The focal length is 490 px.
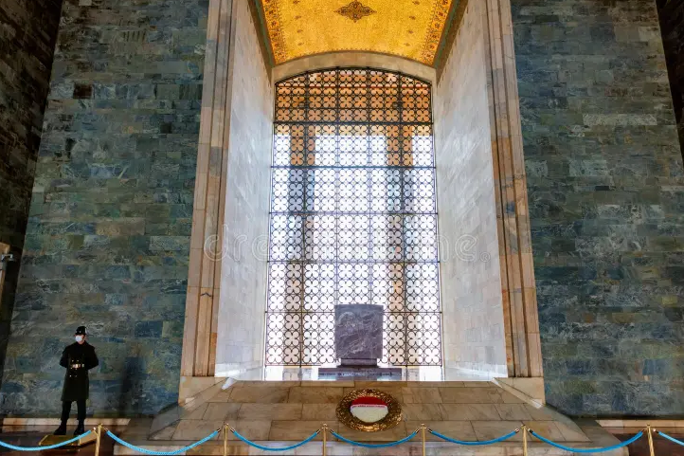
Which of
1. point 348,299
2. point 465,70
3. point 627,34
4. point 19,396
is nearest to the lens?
point 19,396

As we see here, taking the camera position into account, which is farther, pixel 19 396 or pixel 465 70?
pixel 465 70

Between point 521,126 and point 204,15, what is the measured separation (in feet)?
18.1

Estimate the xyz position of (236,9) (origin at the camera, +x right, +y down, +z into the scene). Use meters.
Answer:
(-1.82, -3.76, 8.44)

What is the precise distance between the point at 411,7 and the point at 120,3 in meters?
6.16

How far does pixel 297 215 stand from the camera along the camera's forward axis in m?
12.0

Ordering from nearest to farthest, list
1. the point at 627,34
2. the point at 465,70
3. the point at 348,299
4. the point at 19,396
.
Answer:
1. the point at 19,396
2. the point at 627,34
3. the point at 465,70
4. the point at 348,299

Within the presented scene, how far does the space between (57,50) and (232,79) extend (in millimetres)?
2895

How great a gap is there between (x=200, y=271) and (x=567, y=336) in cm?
538

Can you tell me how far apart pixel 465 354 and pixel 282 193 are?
5878 mm

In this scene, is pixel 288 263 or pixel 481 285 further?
pixel 288 263

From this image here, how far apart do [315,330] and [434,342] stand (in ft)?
9.25

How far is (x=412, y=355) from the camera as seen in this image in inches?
447

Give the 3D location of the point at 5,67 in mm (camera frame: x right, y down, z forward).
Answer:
(-4908, -2332, 7172)

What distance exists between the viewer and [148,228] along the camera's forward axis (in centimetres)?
730

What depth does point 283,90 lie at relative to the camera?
1307cm

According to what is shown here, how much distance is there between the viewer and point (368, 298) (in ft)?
37.8

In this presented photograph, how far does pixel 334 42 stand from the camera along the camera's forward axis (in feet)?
41.3

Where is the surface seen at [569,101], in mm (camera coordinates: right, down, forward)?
(3672, -2029, 7829)

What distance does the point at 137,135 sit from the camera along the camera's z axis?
7.67 metres

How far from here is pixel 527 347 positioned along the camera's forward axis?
6.90 m

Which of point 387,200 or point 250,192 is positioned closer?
point 250,192

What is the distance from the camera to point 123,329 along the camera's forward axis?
6949 mm
